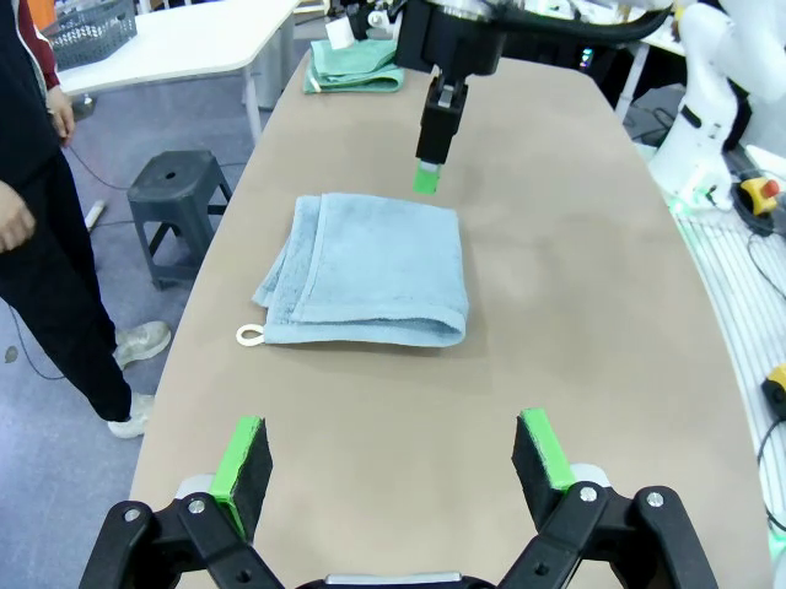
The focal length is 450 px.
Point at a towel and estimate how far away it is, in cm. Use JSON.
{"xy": [366, 269], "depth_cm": 45.5}
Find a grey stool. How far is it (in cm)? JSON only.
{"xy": [173, 190], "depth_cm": 122.6}
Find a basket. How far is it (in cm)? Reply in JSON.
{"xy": [89, 31], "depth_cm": 85.5}
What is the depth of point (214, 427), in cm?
34.9
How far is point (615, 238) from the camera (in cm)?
50.5
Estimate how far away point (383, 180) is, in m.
0.544
